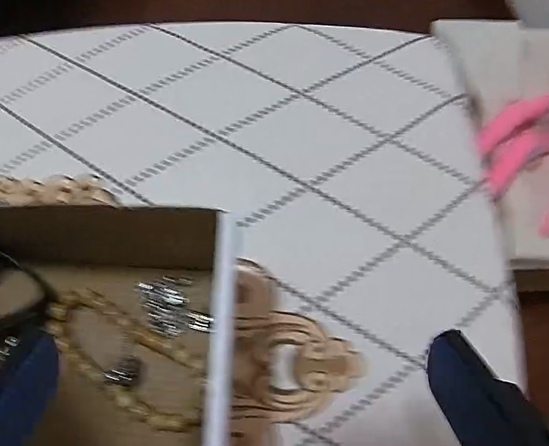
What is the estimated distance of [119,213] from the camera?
17.6 cm

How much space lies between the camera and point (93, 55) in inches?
11.61

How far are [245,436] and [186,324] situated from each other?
0.063m

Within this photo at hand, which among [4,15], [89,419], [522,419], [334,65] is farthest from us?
[4,15]

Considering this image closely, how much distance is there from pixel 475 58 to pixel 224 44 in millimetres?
509

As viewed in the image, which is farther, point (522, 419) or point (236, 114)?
point (236, 114)

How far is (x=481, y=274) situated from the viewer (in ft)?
0.800

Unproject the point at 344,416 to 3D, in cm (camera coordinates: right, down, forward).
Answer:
(3.6, 9.6, 21.2)

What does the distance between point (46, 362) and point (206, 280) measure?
13.5cm

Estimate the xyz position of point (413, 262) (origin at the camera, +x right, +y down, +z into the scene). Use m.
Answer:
(0.078, 0.022, 0.245)

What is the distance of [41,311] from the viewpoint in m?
0.210

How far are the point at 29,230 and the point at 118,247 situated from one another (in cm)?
4.4

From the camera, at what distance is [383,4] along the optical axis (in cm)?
98.8

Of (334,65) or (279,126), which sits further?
(334,65)

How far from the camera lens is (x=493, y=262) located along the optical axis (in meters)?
0.247

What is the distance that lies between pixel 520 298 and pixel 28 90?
30.22 inches

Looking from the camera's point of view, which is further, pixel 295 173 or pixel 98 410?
pixel 295 173

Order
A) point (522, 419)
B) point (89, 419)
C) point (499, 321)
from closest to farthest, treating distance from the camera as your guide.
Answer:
point (522, 419) → point (89, 419) → point (499, 321)

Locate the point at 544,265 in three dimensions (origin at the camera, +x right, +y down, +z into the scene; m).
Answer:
(0.358, 0.059, 0.525)

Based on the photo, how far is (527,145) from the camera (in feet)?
1.845

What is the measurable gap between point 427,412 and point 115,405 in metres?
0.158

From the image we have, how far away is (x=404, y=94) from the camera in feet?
0.957

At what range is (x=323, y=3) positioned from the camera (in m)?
0.974
